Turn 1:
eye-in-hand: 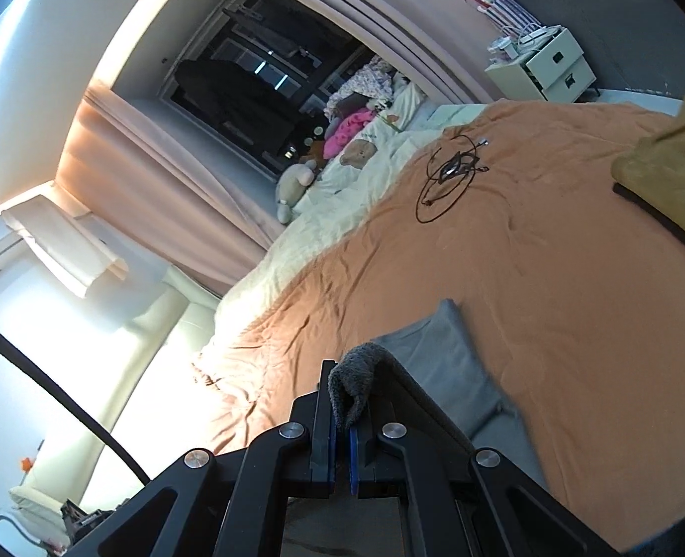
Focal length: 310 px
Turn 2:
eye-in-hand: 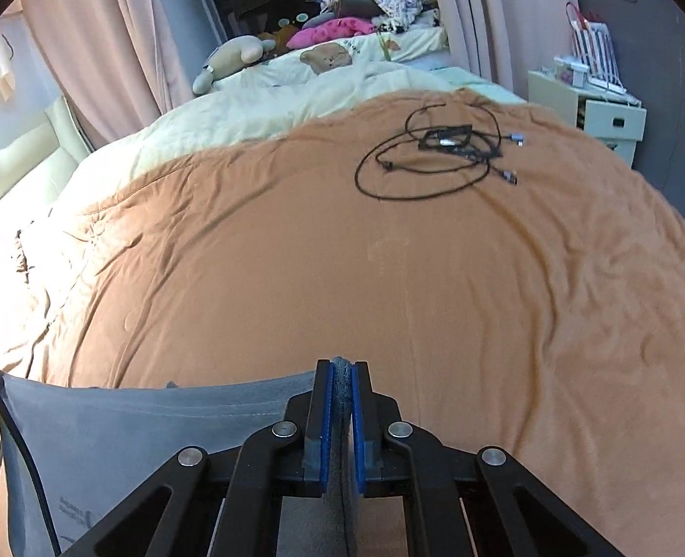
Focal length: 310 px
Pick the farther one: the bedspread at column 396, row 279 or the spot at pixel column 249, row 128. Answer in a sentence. Of the bedspread at column 396, row 279 and the spot at pixel column 249, row 128, the one sitting further away is the spot at pixel column 249, row 128.
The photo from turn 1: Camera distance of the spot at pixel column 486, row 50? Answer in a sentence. The distance between the camera and the spot at pixel column 486, row 50 comes out to 4 feet.
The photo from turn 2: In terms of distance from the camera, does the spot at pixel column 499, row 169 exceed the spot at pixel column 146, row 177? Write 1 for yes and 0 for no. 0
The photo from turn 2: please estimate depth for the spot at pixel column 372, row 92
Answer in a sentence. The range from the camera to the spot at pixel column 372, row 92 is 2 feet.
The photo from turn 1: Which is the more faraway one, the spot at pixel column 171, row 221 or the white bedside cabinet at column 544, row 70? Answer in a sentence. When the spot at pixel column 171, row 221 and the white bedside cabinet at column 544, row 70 are compared by camera distance, the farther is the spot at pixel column 171, row 221.
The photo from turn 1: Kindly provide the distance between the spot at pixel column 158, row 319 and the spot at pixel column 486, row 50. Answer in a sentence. The 3D distance between the spot at pixel column 158, row 319 and the spot at pixel column 486, row 50 comes to 8 feet.
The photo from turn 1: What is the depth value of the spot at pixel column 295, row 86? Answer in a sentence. The camera depth at the spot at pixel column 295, row 86 is 7 feet.
